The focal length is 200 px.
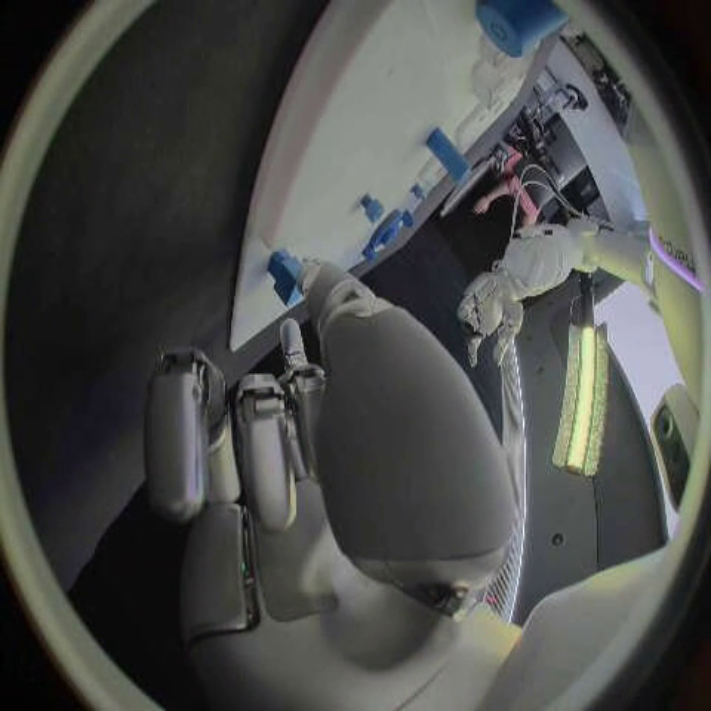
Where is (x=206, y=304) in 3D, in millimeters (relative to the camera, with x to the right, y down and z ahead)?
(-93, -27, 109)

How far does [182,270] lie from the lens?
3.00 inches

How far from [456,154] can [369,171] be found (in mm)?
74

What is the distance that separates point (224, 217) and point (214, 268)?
0.028 meters

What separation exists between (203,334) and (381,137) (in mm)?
156

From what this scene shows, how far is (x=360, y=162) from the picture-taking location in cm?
9.1

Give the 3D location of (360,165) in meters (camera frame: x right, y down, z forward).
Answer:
(0.006, -0.087, 0.094)

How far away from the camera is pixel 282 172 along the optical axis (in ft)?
0.225

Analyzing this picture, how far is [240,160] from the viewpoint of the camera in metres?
0.062

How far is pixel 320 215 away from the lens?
111 mm

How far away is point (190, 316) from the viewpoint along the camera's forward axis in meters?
0.102

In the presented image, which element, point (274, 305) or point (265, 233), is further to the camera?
point (274, 305)

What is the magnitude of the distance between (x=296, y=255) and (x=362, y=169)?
67 millimetres

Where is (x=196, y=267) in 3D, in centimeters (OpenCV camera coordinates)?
(-8.1, -3.7, 8.3)

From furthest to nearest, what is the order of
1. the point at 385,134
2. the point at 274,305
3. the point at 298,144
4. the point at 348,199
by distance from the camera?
1. the point at 274,305
2. the point at 348,199
3. the point at 385,134
4. the point at 298,144

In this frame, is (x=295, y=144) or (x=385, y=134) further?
(x=385, y=134)

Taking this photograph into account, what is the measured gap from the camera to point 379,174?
12.0 centimetres

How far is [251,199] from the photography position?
0.083 metres

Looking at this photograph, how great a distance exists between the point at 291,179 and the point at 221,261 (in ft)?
0.192

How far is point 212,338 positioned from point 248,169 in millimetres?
113

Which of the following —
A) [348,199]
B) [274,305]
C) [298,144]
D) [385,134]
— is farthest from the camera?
[274,305]

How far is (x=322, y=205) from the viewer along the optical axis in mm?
102

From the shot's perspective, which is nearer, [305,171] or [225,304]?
[305,171]
